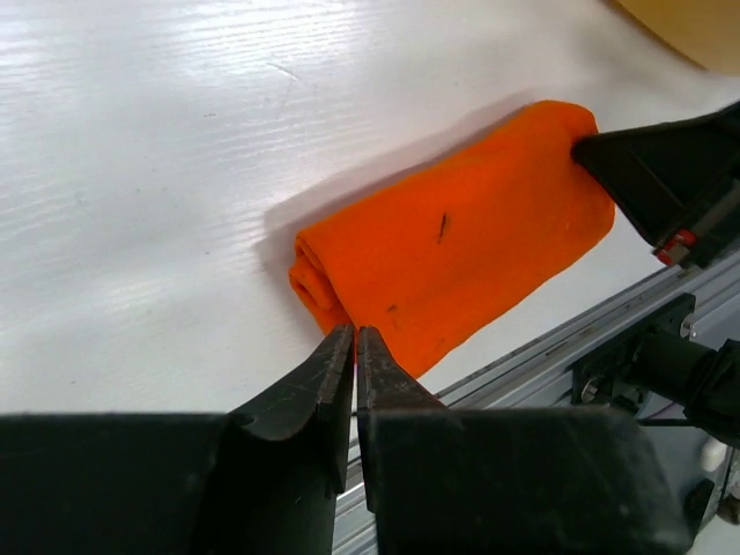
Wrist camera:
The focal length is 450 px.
<question>So which is further, the spot at pixel [244, 362] or the spot at pixel [41, 141]? Answer in a sentence.</question>
<answer>The spot at pixel [244, 362] is more distant.</answer>
<question>Quick sanity check: the spot at pixel [385, 111] more than 50cm out from the camera? Return a boolean.</question>
<answer>false</answer>
<question>Tell me the distance from the viewpoint to the spot at pixel [266, 263]. Answer in a sentence.</question>
<answer>Its depth is about 23.2cm.</answer>
<question>Figure out whether the spot at pixel [360, 215] or the spot at pixel [83, 230] is nearer the camera. Tell me briefly.</question>
<answer>Going with the spot at pixel [83, 230].</answer>
<question>Tell me how far into the scene the spot at pixel [627, 111] sits, measured from the camera. Answer in a sentence.</question>
<answer>It's 35.0cm away.</answer>
<question>Distance, the spot at pixel [244, 362] to the spot at pixel [385, 111]? Tell me briefly.</question>
<answer>Roughly 15.4cm in a straight line.</answer>
<question>Any idea how far the spot at pixel [41, 141] is from the spot at pixel [627, 111]? Answer in a sentence.</question>
<answer>The distance is about 38.0cm.</answer>
